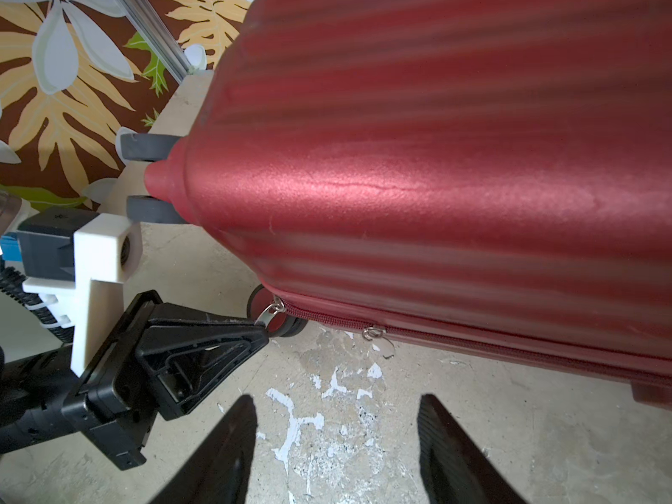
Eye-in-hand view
Query: Gripper needs to go left or right to reach the suitcase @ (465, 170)? Tell me briefly.
Result: Right, as far as I can tell.
Query: What's the left-right separation from the fingertips to the black-rimmed red wheel, in centimetres? Tell me briefly.
Result: 4.7 centimeters left, roughly.
Query: What's the distance to the suitcase from the camera position, in centimetres? Tell me briefly.
Result: I'd estimate 8.8 centimeters.
